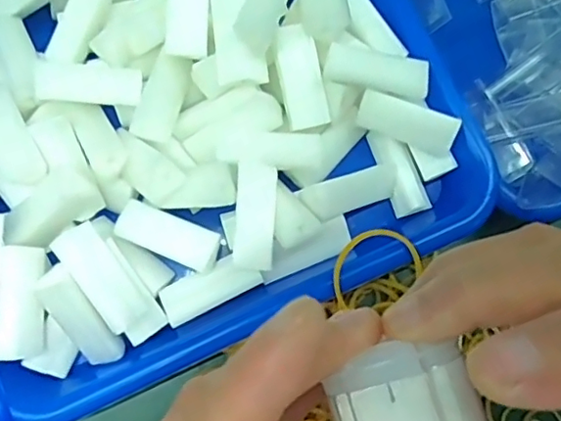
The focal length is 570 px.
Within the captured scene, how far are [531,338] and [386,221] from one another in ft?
0.585

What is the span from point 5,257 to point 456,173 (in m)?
0.205

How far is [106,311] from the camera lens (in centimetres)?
23.2

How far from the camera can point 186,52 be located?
0.837 feet

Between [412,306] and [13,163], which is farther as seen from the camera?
[13,163]

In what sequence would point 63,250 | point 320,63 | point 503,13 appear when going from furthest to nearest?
point 503,13
point 320,63
point 63,250

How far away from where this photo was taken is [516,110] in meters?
0.287

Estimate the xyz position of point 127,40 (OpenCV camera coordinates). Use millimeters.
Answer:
(-70, -77, 258)

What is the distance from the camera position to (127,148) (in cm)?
25.2

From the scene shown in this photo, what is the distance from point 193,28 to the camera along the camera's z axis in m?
0.253

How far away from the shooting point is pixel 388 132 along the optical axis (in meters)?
0.269

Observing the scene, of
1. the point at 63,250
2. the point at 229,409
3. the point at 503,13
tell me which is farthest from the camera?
the point at 503,13

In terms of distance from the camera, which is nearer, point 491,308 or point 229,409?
point 229,409

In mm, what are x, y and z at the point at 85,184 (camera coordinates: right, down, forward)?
(-82, -11, 238)

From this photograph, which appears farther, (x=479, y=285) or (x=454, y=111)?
(x=454, y=111)

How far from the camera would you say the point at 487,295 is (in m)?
0.129

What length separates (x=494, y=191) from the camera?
0.867ft

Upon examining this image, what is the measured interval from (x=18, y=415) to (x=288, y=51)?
0.190 m

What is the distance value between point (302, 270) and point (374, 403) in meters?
0.132

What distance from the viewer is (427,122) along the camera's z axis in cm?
25.9

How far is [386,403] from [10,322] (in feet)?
0.534

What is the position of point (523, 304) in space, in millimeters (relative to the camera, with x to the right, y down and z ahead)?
(54, 21, 127)

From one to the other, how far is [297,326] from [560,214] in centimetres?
20.8
